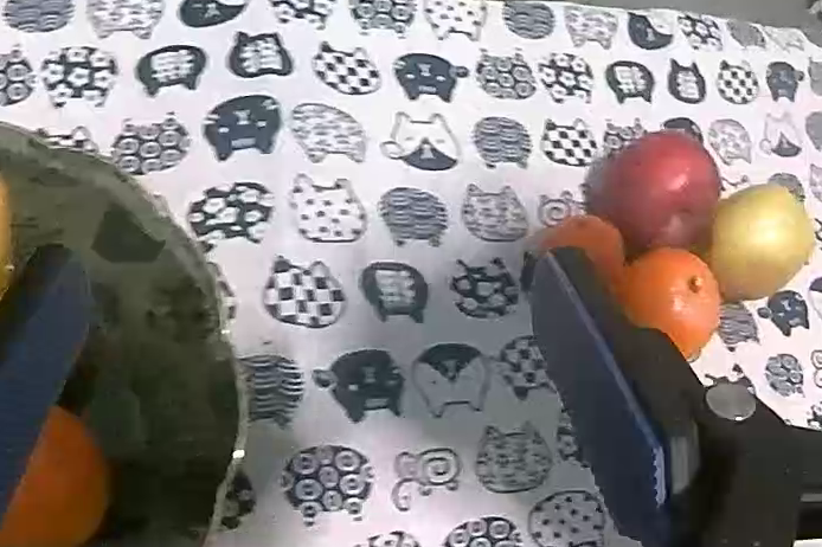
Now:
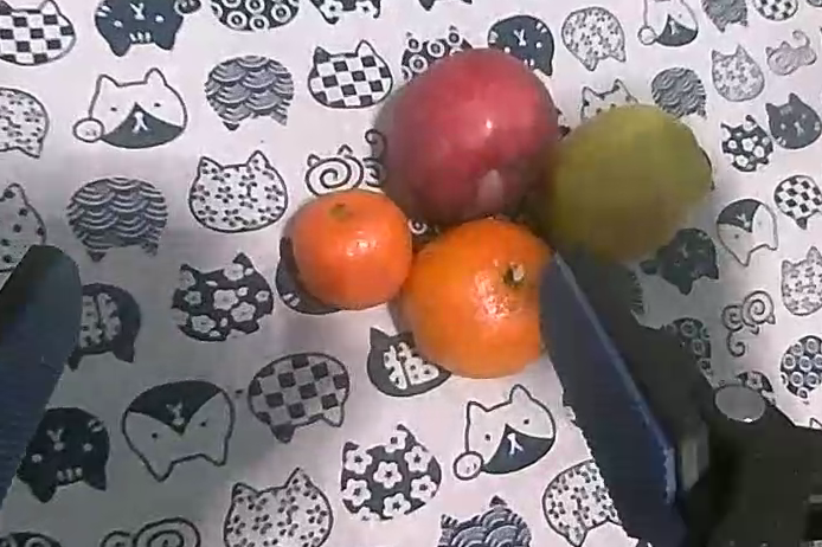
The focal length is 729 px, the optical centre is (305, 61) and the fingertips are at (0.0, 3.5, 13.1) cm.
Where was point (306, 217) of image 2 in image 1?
[541, 237]
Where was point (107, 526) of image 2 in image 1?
[399, 447]
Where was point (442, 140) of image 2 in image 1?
[648, 186]
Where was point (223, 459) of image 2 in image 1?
[479, 407]
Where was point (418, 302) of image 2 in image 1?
[627, 299]
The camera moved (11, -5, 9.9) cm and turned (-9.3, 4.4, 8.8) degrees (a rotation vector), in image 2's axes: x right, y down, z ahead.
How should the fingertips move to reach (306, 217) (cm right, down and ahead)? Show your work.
Match in image 1: (541, 237)
Lens distortion: too large to triangulate
Depth ≈ 27.4 cm
Right of the camera = (x - centre x) · depth / focal length = (306 - 305) · 27.4 / 729 = 0.0 cm
Down from the camera = (y - centre y) · depth / focal length = (217 - 61) · 27.4 / 729 = 5.9 cm
Offset = (right, down, depth) - fingertips = (0.0, 5.9, 27.4) - (0.0, 3.5, 13.1) = (0.0, 2.4, 14.3) cm
Between the fingers? no
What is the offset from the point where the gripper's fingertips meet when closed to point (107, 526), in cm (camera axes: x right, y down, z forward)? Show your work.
Match in image 1: (399, 447)
Lens distortion: too large to triangulate
Depth ≈ 21.2 cm
Right of the camera ≈ -7.0 cm
Down from the camera ≈ 16.4 cm
Offset = (right, down, depth) - fingertips = (-7.0, 16.4, 21.2) - (0.0, 3.5, 13.1) = (-7.0, 12.9, 8.1) cm
Between the fingers? no
